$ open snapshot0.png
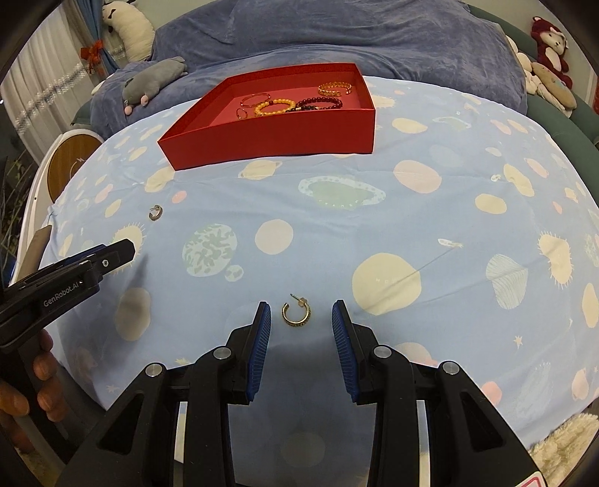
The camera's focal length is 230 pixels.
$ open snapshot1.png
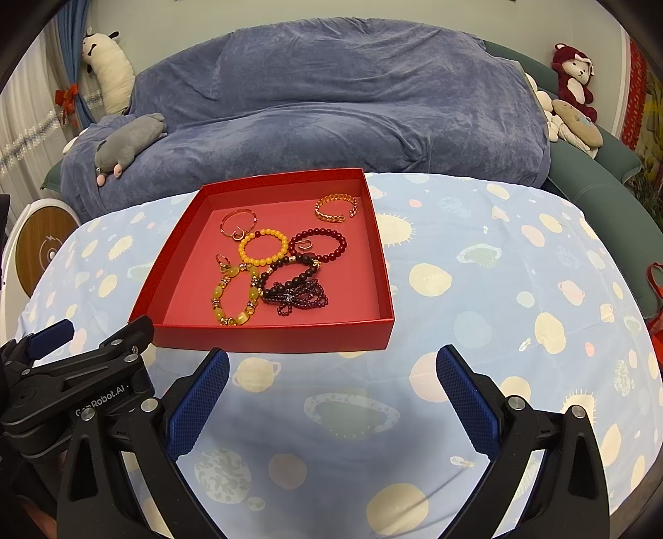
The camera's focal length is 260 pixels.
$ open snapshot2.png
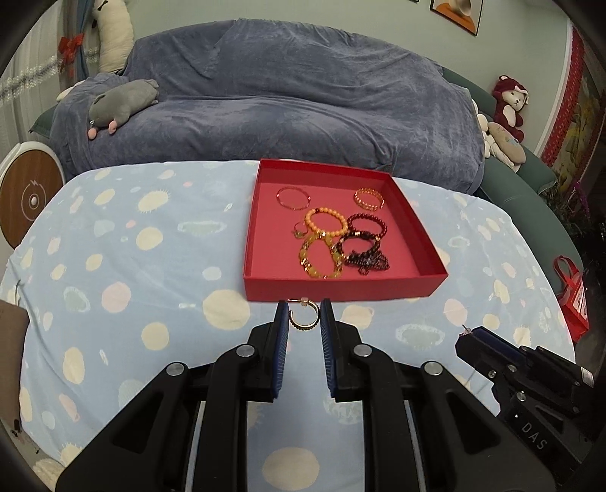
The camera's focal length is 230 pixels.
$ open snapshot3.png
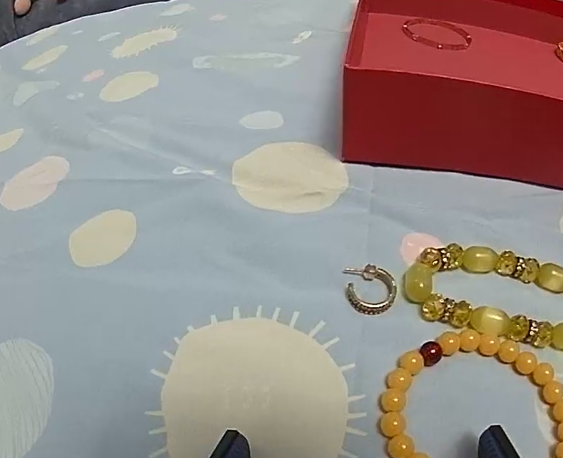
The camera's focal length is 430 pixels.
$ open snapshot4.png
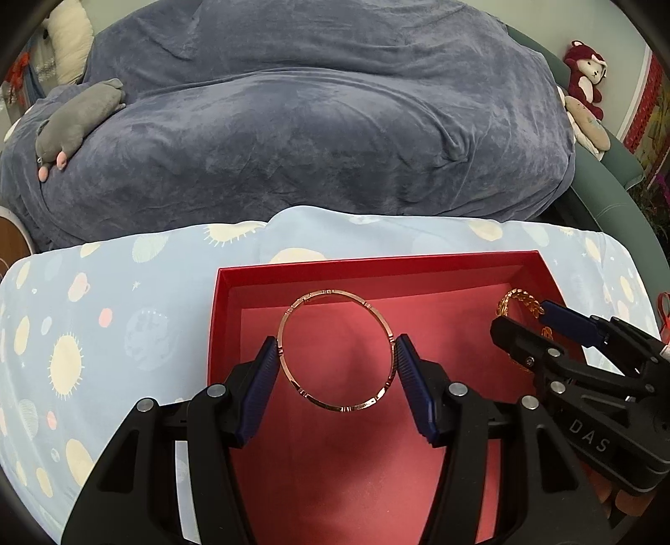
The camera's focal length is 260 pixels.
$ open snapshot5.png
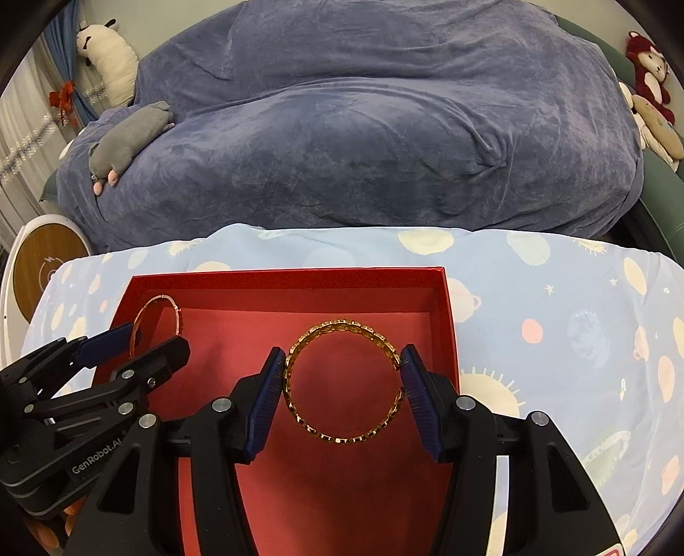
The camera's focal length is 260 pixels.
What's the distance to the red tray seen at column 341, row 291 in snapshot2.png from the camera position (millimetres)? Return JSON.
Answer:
{"value_mm": 244}
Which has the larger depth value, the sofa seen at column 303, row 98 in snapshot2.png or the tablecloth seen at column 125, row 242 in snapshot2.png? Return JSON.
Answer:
{"value": "sofa"}
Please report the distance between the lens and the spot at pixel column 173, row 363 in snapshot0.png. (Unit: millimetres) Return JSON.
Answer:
{"value_mm": 129}
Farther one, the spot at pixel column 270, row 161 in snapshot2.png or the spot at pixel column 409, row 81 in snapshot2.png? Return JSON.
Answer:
{"value": "spot at pixel column 409, row 81 in snapshot2.png"}
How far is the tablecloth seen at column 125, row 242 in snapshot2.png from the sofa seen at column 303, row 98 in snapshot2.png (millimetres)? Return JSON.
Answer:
{"value_mm": 1080}
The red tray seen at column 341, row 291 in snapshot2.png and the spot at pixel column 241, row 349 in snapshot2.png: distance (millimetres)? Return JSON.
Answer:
{"value_mm": 177}
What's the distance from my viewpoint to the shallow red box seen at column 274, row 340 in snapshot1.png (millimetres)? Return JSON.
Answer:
{"value_mm": 194}
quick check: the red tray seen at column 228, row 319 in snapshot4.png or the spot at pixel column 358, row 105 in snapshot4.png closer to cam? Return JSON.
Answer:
{"value": "red tray seen at column 228, row 319 in snapshot4.png"}
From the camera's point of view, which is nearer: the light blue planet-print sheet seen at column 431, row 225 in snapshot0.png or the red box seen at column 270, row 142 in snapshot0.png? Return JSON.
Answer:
{"value": "light blue planet-print sheet"}
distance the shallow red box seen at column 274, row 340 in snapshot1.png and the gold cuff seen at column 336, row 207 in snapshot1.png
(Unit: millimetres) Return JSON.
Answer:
{"value_mm": 216}
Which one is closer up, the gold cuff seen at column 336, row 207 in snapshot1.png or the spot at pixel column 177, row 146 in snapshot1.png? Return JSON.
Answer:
{"value": "gold cuff seen at column 336, row 207 in snapshot1.png"}
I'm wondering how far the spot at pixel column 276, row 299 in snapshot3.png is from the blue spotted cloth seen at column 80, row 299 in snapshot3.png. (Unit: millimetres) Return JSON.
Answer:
{"value_mm": 80}
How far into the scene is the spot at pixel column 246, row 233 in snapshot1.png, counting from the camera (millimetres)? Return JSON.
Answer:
{"value_mm": 324}
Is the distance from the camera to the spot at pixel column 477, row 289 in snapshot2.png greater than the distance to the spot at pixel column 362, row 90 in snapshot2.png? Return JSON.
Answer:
{"value": false}
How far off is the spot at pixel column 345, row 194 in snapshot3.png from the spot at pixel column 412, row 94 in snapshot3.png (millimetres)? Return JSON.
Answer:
{"value_mm": 51}
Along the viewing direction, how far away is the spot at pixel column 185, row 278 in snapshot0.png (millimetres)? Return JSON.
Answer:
{"value_mm": 165}
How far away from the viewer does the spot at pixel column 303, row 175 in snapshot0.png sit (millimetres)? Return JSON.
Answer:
{"value_mm": 206}
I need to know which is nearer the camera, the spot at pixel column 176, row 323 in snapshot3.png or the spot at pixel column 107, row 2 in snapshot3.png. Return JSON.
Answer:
{"value": "spot at pixel column 176, row 323 in snapshot3.png"}
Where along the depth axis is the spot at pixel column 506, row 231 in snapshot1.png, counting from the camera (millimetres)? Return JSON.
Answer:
{"value_mm": 303}
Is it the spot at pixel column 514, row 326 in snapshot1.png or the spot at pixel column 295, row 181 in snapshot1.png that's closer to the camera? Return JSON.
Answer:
{"value": "spot at pixel column 514, row 326 in snapshot1.png"}
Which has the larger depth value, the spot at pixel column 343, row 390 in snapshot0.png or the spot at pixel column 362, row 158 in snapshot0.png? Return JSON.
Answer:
{"value": "spot at pixel column 362, row 158 in snapshot0.png"}
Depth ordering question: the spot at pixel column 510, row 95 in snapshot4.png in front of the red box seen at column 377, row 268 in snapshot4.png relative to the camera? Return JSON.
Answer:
{"value": false}
